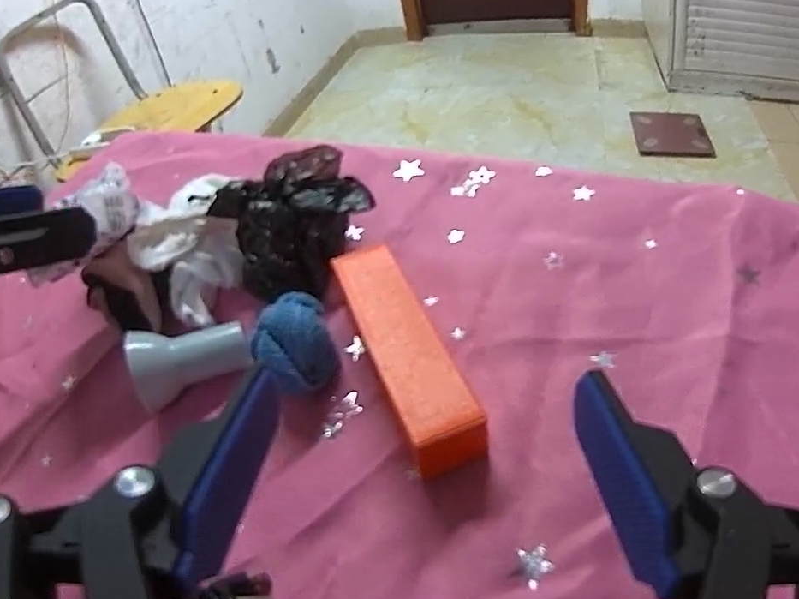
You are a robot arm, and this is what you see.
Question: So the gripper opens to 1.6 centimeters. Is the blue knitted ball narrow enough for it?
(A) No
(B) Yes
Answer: A

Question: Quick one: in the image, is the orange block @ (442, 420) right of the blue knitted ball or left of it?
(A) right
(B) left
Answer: A

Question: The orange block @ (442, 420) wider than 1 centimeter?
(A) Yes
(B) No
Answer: A

